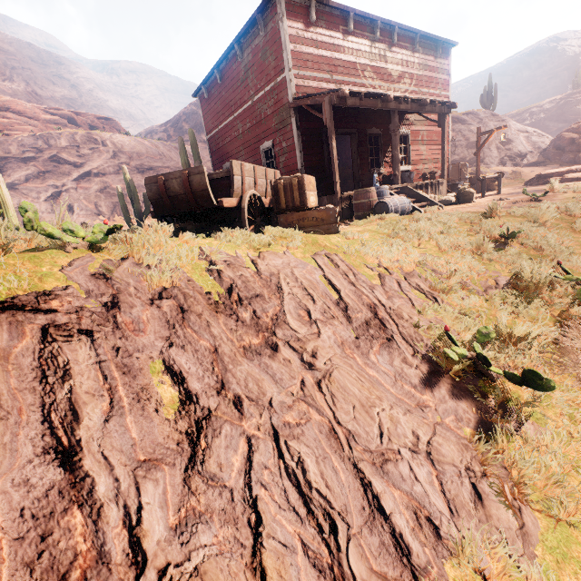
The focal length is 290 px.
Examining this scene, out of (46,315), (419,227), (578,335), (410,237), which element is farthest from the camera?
(419,227)

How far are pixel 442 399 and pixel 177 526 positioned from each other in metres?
2.32

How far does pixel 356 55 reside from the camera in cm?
1097

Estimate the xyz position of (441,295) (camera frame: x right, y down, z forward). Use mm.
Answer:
(1966, 65, 3779)

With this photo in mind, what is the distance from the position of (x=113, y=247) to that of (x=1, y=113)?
2008 inches

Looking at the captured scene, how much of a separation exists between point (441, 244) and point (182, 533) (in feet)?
16.5

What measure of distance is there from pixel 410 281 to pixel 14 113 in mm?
53094

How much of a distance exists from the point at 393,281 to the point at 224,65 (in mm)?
13526

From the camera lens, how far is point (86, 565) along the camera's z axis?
3.51 feet

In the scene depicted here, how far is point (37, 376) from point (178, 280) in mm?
1100

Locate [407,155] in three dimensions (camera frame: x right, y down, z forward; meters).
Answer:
(5.45, -6.30, 13.58)

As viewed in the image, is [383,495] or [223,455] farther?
[383,495]

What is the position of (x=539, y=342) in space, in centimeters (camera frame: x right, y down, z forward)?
(279, 58, 325)

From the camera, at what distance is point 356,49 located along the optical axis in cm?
1093

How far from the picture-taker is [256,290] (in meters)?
2.82

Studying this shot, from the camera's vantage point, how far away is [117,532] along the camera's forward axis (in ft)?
3.86

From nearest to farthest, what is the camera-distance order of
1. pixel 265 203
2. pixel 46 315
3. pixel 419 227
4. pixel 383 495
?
pixel 46 315
pixel 383 495
pixel 419 227
pixel 265 203

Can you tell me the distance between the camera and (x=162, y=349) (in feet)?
5.94

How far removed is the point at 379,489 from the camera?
185 cm

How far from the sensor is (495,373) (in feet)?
9.56

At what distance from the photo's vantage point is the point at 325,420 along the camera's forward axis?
80.6 inches

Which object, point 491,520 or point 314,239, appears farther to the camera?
point 314,239

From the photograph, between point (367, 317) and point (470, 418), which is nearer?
point (470, 418)
